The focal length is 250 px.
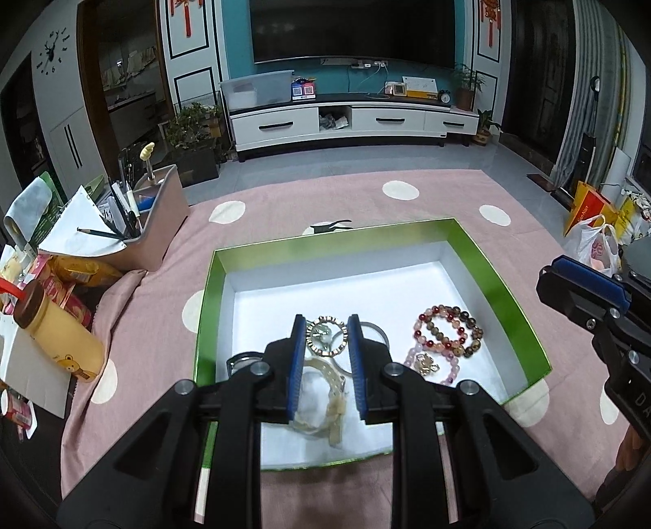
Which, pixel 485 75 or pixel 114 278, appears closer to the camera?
pixel 114 278

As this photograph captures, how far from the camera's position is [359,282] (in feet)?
0.97

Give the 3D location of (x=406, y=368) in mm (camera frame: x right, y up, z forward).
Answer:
(28, -38, 78)

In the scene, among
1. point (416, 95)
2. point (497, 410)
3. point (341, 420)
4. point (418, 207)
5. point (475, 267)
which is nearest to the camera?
point (497, 410)

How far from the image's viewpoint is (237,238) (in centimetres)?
36.8

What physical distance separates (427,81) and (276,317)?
2278mm

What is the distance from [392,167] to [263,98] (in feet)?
3.21

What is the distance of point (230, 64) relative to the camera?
4.397 feet

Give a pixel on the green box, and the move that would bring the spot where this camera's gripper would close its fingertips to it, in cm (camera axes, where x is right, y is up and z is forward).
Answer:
[490,290], offset (16.7, 0.2, 8.2)

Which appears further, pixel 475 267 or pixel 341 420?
pixel 475 267

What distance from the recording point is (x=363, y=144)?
1.76 metres

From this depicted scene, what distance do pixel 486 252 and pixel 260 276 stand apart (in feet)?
1.06

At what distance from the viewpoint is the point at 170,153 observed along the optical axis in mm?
1399

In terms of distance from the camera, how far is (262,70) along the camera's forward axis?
1.44 meters

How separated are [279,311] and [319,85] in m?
1.94

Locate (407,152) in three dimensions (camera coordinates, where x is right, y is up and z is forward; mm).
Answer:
(612, 789, 1691)

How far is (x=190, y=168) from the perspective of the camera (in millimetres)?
1416

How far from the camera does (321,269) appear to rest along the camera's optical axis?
11.12 inches
